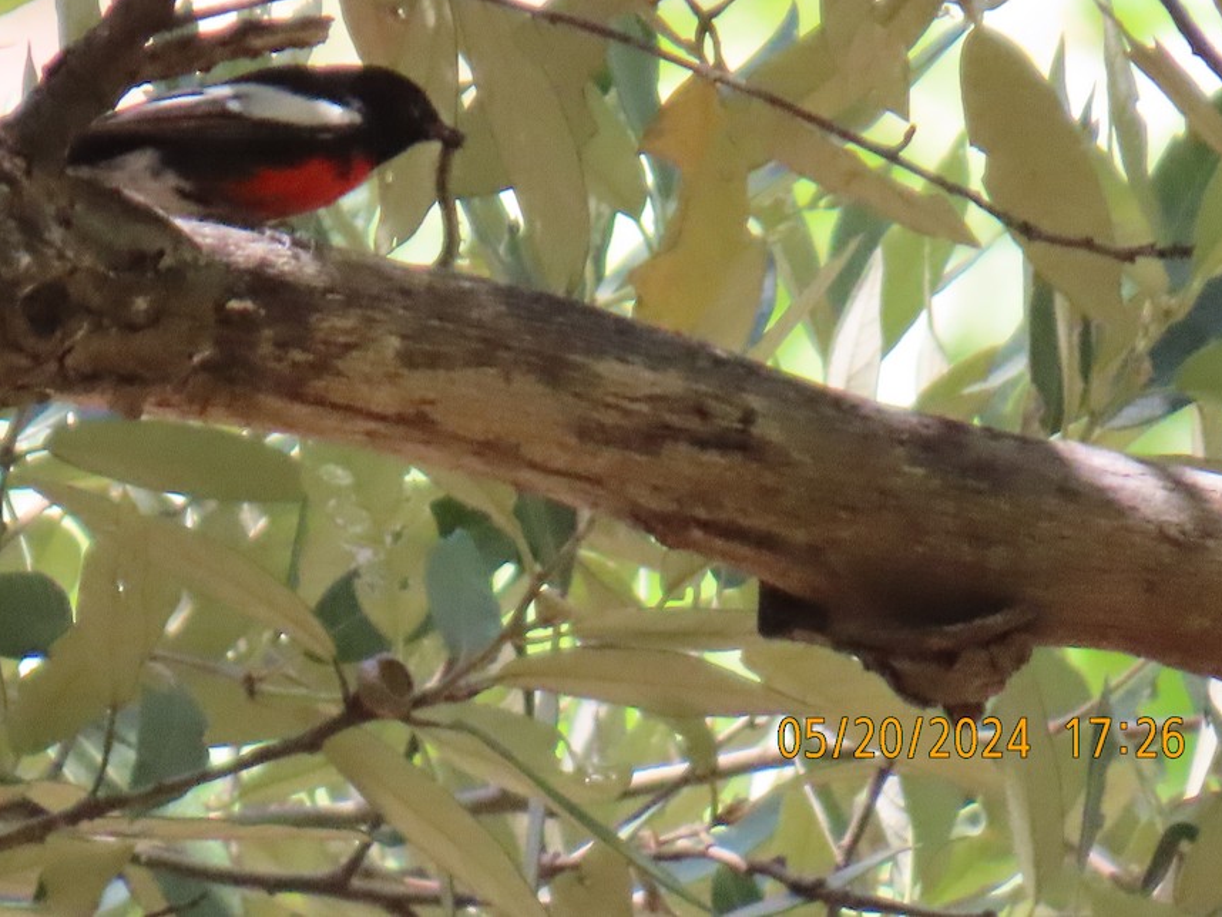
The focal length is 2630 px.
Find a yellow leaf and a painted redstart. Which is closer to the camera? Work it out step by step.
Yellow leaf: at (701, 224), depth ≈ 59.4 cm
Painted redstart: at (261, 140), depth ≈ 74.6 cm
Comparison: 59.4 < 74.6
Answer: yellow leaf
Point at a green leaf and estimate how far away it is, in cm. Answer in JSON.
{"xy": [530, 134], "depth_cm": 58.2}
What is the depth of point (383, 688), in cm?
54.6
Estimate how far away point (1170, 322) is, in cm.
62.7
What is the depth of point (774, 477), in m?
0.546
